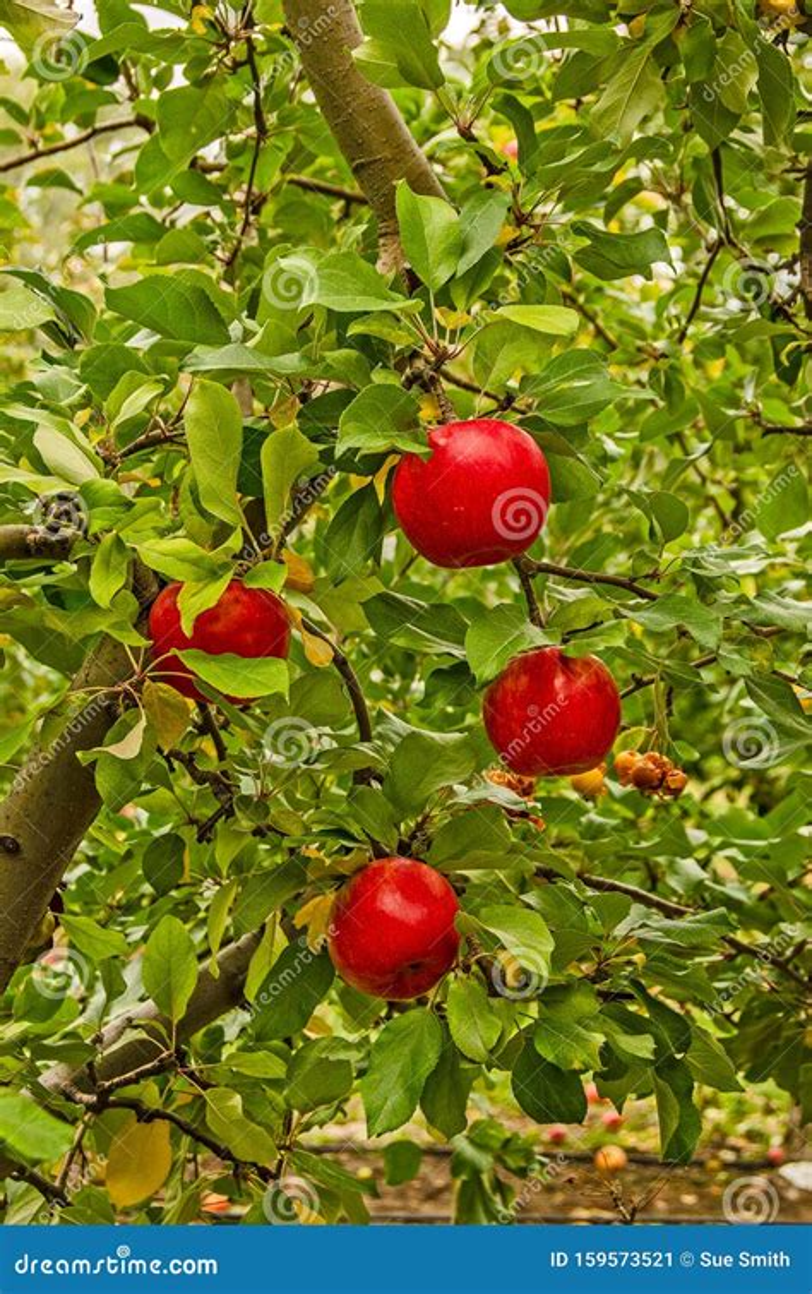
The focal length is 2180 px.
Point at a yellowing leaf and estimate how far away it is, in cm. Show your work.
Pixel: (137, 1162)
Opposite edges: (120, 1207), (156, 1120)
Size in the image = √((156 - 120)² + (1207 - 1120)²) = 94 px
Actual size ≈ 5.7 cm
Distance from the camera = focal length × actual size / size in the image = 2180 × 5.7 / 94 = 132.2 cm
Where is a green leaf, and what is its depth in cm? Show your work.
Pixel: (214, 446)
Opposite edges: (204, 379), (223, 520)
Size in the image = √((223 - 204)² + (520 - 379)²) = 142 px
Actual size ≈ 6.8 cm
Distance from the camera = focal length × actual size / size in the image = 2180 × 6.8 / 142 = 104.4 cm
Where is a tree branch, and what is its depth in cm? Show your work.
Pixel: (588, 578)
Opposite edges: (523, 563), (656, 593)
Size in the image = √((656 - 523)² + (593 - 563)²) = 136 px
Actual size ≈ 7.1 cm
Distance from the camera = focal length × actual size / size in the image = 2180 × 7.1 / 136 = 113.8 cm
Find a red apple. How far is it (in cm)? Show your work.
Pixel: (473, 494)
Opposite edges: (403, 528), (543, 458)
Size in the image = √((543 - 403)² + (528 - 458)²) = 157 px
Actual size ≈ 7.6 cm
Distance from the camera = focal length × actual size / size in the image = 2180 × 7.6 / 157 = 105.5 cm
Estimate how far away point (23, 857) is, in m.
1.201
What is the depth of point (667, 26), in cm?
119.4
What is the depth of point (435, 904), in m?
1.125
